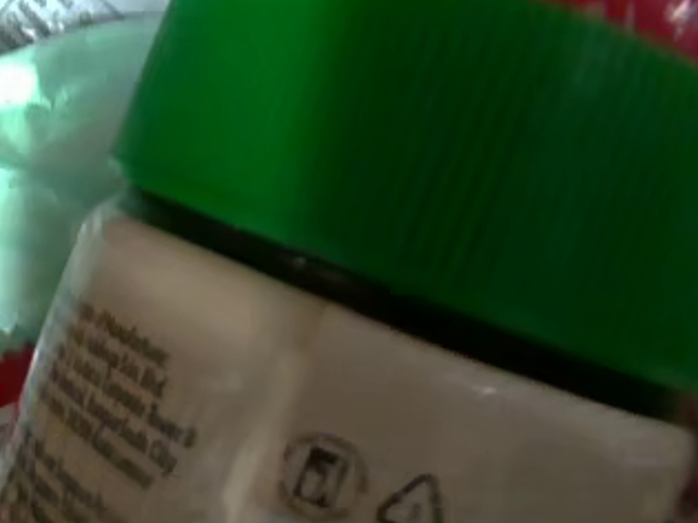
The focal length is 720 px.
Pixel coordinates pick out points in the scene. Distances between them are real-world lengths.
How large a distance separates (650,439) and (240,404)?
0.03 metres

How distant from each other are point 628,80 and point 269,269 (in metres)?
0.03

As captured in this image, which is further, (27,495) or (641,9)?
(641,9)

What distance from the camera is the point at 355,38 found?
2.07 inches

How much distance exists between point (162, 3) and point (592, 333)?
8.9 cm

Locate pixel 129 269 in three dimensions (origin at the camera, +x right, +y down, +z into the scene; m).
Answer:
(-0.018, 0.001, 0.057)

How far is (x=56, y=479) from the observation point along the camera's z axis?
0.193ft

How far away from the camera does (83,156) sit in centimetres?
10.2

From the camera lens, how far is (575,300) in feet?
0.18

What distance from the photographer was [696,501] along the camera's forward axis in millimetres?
117

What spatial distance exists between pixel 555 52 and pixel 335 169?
17mm

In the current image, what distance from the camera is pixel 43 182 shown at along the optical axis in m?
0.10

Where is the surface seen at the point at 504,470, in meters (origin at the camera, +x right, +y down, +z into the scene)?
(0.011, 0.015, 0.053)

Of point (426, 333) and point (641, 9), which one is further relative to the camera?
point (641, 9)

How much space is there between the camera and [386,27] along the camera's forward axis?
0.171ft

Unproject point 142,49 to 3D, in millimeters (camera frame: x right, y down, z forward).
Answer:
(-32, -32, 107)

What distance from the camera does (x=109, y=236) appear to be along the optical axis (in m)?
0.06

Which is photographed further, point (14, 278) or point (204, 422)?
point (14, 278)

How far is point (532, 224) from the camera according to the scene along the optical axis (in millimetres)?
53

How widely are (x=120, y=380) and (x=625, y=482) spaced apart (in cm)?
4.0
